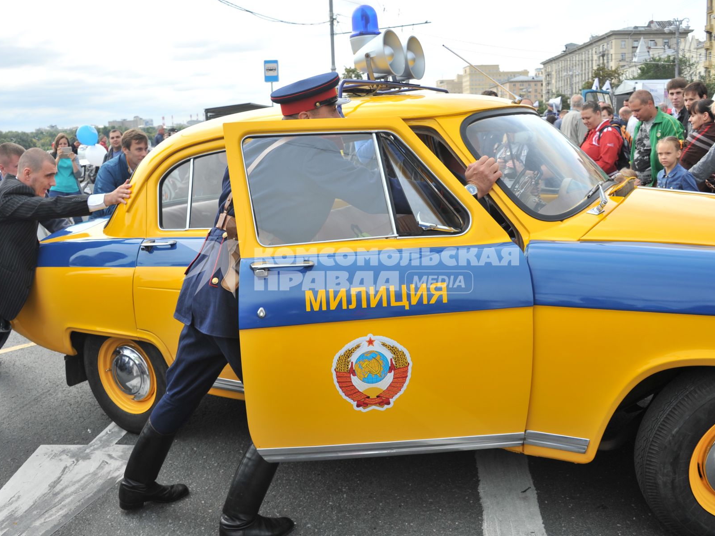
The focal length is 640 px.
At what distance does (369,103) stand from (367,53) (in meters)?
0.51

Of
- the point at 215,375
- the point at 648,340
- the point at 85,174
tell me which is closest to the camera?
the point at 648,340

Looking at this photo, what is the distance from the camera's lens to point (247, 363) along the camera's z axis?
2.65 meters

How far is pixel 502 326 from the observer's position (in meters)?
2.58

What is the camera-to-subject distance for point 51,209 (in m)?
4.11

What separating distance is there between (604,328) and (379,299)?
886 millimetres

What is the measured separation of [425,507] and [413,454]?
13.3 inches

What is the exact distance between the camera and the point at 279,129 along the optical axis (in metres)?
2.73

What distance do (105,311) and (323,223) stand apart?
1.74 m

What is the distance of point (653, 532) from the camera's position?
2.82 m

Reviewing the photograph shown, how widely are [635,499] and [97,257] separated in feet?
10.5

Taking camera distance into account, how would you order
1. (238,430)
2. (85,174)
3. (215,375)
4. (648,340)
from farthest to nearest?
(85,174) → (238,430) → (215,375) → (648,340)

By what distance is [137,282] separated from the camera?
3.69 m

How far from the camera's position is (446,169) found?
110 inches

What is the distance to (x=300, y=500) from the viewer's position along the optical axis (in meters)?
3.24

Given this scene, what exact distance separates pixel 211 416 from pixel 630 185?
2978 mm

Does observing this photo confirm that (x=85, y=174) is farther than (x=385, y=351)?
Yes

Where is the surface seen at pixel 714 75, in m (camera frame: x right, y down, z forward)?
(31.93, -17.23, 57.87)

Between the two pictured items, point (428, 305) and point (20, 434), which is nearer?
point (428, 305)

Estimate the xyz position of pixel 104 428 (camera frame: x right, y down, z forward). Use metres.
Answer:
(-1.70, 1.08, 4.26)

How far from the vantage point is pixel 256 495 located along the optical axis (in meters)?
2.83

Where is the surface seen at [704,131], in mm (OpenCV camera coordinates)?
(3087, -1212, 5759)

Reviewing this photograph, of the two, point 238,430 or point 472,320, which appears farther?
point 238,430
